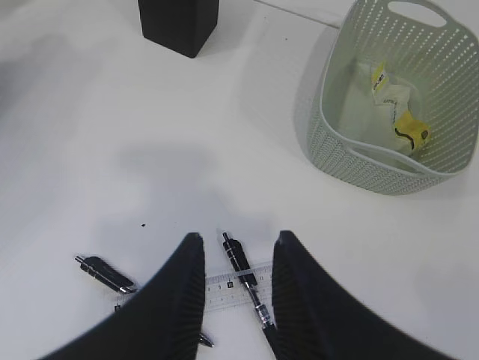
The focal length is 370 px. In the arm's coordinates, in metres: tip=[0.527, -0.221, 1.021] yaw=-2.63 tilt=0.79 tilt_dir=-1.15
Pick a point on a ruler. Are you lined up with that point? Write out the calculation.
Ruler: at (232, 283)
Spot straight below the gripper: (208, 283)
Offset right in the picture ≈ 0.022 m
Offset up in the picture ≈ 0.000 m
Picture right, in the arm's axes = (cos(yaw), sin(yaw)) = (cos(-2.63), sin(-2.63)) = (-0.872, -0.490)
Picture up, in the arm's axes = (-sin(yaw), cos(yaw)) = (0.490, -0.872)
Move = offset right × picture right + offset up × picture up = 0.022 × (-0.872, -0.490) + 0.000 × (0.490, -0.872) = (-0.019, -0.011) m
New position = tip + move = (0.527, -0.221) + (-0.019, -0.011) = (0.508, -0.232) m
Length of the move = √((-0.019)² + (-0.011)²) = 0.022 m
Lined up (within 0.02 m)? 0.022 ≥ 0.02, so no
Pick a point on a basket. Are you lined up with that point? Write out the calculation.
Basket: at (352, 161)
Spot straight below the gripper: (208, 283)
Offset right in the picture ≈ 0.133 m
Offset up in the picture ≈ 0.108 m
Picture right, in the arm's axes = (cos(yaw), sin(yaw)) = (cos(-2.63), sin(-2.63)) = (-0.872, -0.490)
Picture up, in the arm's axes = (-sin(yaw), cos(yaw)) = (0.490, -0.872)
Move = offset right × picture right + offset up × picture up = 0.133 × (-0.872, -0.490) + 0.108 × (0.490, -0.872) = (-0.063, -0.159) m
New position = tip + move = (0.527, -0.221) + (-0.063, -0.159) = (0.464, -0.380) m
Length of the move = √((-0.063)² + (-0.159)²) = 0.171 m
Lined up (within 0.02 m)? 0.171 ≥ 0.02, so no
